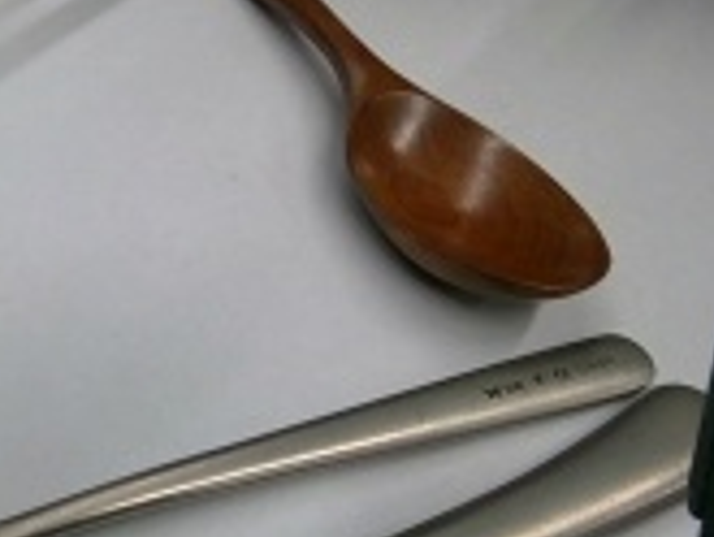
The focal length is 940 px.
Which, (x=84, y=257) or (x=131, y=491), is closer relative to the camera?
(x=131, y=491)

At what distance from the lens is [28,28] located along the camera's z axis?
0.735ft

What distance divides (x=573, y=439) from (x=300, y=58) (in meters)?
0.117

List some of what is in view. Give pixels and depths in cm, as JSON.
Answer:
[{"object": "steel fork", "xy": [209, 487], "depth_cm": 15.0}, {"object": "spoon", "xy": [447, 184], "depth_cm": 19.6}]

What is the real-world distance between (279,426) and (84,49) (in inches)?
4.48

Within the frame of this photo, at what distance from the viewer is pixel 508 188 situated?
0.199 metres

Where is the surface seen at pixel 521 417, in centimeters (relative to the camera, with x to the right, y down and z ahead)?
(2.8, 2.7, 17.7)

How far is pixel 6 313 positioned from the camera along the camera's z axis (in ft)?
0.537

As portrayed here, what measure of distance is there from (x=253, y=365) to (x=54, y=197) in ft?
0.186

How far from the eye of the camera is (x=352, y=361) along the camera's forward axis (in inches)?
7.01

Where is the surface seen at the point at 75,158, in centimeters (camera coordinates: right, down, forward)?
(-6.1, -2.4, 19.6)

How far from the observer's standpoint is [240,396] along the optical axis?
0.543ft

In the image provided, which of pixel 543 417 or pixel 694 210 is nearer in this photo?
pixel 543 417

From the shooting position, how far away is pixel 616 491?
166 mm

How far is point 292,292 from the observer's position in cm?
18.6

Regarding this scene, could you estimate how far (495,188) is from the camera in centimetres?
19.8

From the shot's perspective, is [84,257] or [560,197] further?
[560,197]

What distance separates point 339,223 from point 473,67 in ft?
0.249
